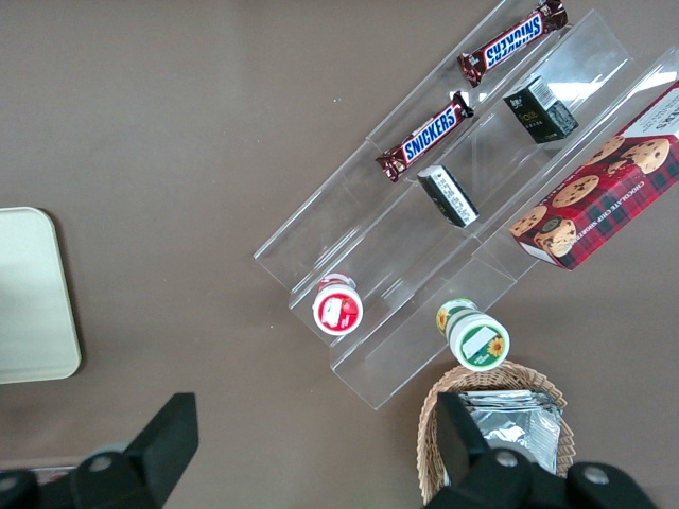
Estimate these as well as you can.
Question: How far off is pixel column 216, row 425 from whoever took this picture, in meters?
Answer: Roughly 0.643 m.

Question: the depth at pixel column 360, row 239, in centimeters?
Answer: Roughly 60.0 cm.

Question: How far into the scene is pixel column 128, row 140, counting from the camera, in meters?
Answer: Roughly 0.573 m.

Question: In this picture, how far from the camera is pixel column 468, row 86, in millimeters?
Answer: Roughly 558 mm.

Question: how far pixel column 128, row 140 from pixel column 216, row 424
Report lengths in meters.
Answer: Roughly 0.431 m.

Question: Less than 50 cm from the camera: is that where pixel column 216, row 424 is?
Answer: Nope.

